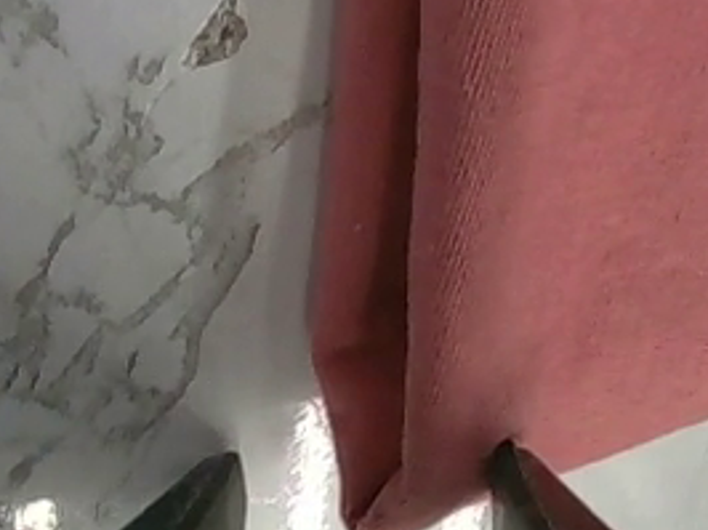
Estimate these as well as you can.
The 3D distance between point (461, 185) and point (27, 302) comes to five centimetres.
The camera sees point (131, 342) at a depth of thirteen centimetres.
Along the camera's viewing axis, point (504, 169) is twelve centimetres out.
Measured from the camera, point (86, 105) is eleven centimetres away.
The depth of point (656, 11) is twelve centimetres.
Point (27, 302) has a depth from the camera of twelve centimetres.
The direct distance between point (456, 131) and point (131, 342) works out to five centimetres.
